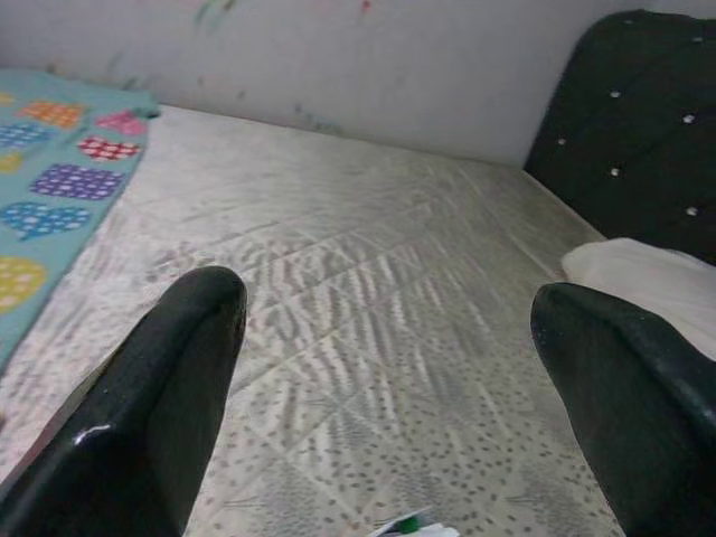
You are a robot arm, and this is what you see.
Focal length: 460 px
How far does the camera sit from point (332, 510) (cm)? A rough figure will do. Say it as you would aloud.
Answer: forty-five centimetres
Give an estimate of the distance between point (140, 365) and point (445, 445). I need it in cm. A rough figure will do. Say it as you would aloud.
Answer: fifty-four centimetres
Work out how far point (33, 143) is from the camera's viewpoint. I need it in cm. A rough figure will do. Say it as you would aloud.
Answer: ninety-five centimetres
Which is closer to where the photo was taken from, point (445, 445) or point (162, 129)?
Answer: point (445, 445)
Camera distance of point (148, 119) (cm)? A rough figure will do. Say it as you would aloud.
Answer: one hundred twenty-three centimetres
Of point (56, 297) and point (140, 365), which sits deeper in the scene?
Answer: point (56, 297)
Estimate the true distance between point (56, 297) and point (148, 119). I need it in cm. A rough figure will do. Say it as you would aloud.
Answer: seventy-eight centimetres
